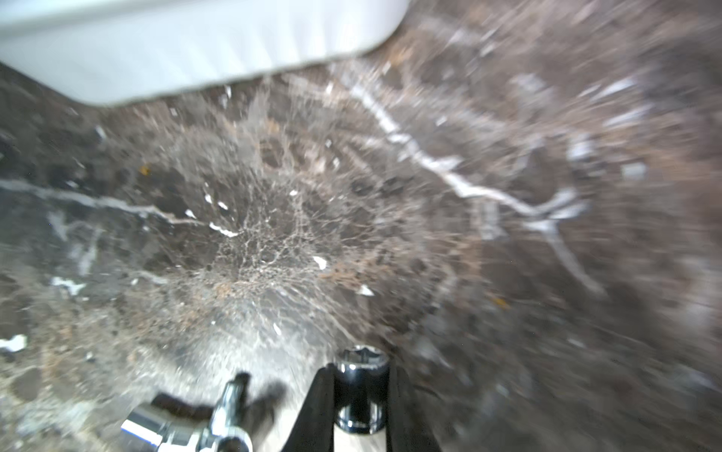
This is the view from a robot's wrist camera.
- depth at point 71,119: 157 millimetres
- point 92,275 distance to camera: 142 millimetres
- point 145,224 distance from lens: 146 millimetres
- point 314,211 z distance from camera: 144 millimetres
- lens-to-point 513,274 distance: 135 millimetres
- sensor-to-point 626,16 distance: 155 millimetres
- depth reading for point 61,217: 148 millimetres
